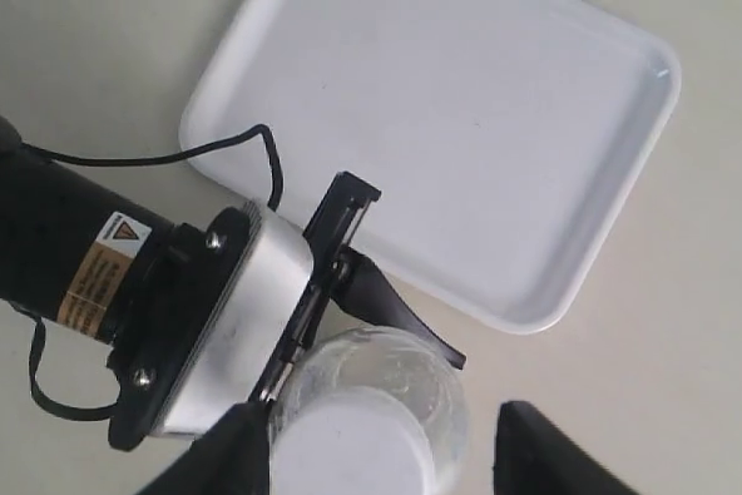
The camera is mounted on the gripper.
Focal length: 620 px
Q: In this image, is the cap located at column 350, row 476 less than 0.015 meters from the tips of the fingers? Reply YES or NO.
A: NO
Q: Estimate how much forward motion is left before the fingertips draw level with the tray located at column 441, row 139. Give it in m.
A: The approach-axis offset between the TCP and the tray located at column 441, row 139 is 0.286 meters.
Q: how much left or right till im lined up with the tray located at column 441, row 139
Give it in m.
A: Measured left/right from the fingertips, the tray located at column 441, row 139 sits 0.042 meters right.
